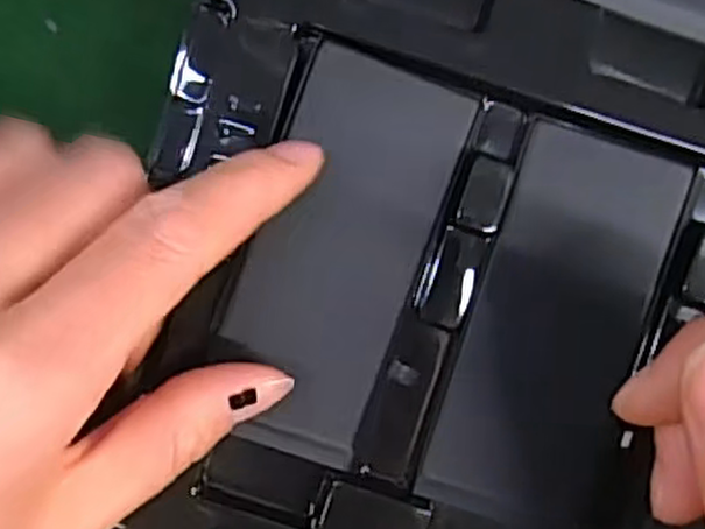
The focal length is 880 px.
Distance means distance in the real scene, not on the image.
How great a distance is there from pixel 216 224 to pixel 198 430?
0.05m

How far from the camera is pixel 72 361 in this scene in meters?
0.15

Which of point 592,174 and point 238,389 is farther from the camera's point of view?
point 592,174

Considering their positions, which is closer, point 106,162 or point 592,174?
point 106,162

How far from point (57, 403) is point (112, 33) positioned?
151 millimetres

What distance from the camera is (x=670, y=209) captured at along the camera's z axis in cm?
22.4

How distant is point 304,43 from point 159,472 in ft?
0.35

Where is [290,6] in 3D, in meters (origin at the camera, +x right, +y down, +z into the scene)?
(-0.015, -0.062, 0.211)

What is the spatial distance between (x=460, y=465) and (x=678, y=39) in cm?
11.9

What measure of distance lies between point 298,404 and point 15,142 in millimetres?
93

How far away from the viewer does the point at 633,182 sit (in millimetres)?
223

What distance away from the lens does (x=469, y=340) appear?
0.735ft

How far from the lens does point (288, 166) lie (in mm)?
188

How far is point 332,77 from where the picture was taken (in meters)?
0.21

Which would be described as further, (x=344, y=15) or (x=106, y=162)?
(x=344, y=15)

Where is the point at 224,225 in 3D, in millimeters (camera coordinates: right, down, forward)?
(-26, -8, 174)

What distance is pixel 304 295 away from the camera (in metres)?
0.22

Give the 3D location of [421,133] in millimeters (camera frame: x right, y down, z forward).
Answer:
(17, -33, 219)

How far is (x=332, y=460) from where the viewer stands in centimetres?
22.3

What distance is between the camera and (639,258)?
22.4 centimetres
